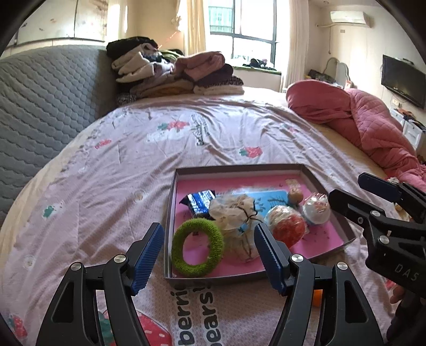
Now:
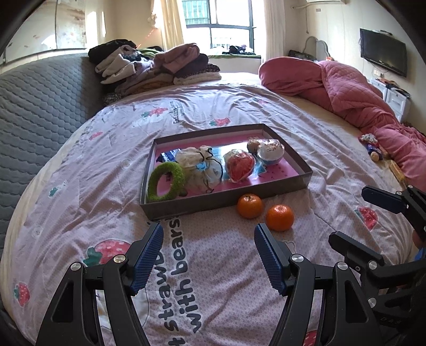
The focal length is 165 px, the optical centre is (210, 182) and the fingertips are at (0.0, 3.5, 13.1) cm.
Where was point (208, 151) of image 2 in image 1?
[252, 209]
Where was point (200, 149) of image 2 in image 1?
[244, 204]
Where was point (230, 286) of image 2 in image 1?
out of view
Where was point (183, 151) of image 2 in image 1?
[220, 202]
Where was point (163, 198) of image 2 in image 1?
[196, 273]
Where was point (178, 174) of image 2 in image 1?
[218, 244]
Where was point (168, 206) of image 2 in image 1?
[200, 280]
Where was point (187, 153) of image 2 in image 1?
[227, 209]
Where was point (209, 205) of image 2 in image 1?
[249, 278]
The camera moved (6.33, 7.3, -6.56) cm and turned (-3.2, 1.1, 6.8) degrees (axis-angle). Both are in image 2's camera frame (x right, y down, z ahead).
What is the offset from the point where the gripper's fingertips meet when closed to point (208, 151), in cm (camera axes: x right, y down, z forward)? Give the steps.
In image 1: (252, 209)
Lens distortion: small
With the camera's turn undone = (252, 209) rotated by (3.2, -1.1, -6.8) degrees = (251, 195)
Disparity in y = 195 − 151 = 44 px
Pixels from centre = 195 − 182 = 13 px
Depth = (focal length × move down − pixels from centre × move ahead) / disparity = (165 × 7.3 − 13 × (-6.56)) / 44 = (1204.5 − (-85.28)) / 44 = 1289.78 / 44 = 29.3 cm
Right of the camera = (x − centre x) × depth / focal length = (208 − 210) × 29.3 / 165 = -0.4 cm
Down from the camera = (y − centre y) × depth / focal length = (151 − 182) × 29.3 / 165 = -5.5 cm
Offset = (right, down, depth) − fingertips = (-0.4, -5.5, 29.3) − (0.0, 3.5, 13.1) = (-0.4, -9.0, 16.2) cm
Between the fingers? no
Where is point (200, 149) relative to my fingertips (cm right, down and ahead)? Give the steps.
In image 1: (244, 204)
Lens distortion: small
With the camera's turn undone = (244, 204) rotated by (3.2, -1.1, -6.8) degrees = (242, 191)
Disparity in x = 242 − 200 = 42 px
Pixels from centre = 242 − 210 = 32 px
Depth = (focal length × move right − pixels from centre × move ahead) / disparity = (165 × 6.33 − 32 × (-6.56)) / 42 = (1044.45 − (-209.92)) / 42 = 1254.37 / 42 = 29.9 cm
Right of the camera = (x − centre x) × depth / focal length = (200 − 210) × 29.9 / 165 = -1.8 cm
Down from the camera = (y − centre y) × depth / focal length = (149 − 182) × 29.9 / 165 = -6.0 cm
Offset = (right, down, depth) − fingertips = (-1.8, -6.0, 29.9) − (0.0, 3.5, 13.1) = (-1.8, -9.5, 16.8) cm
Between the fingers? no
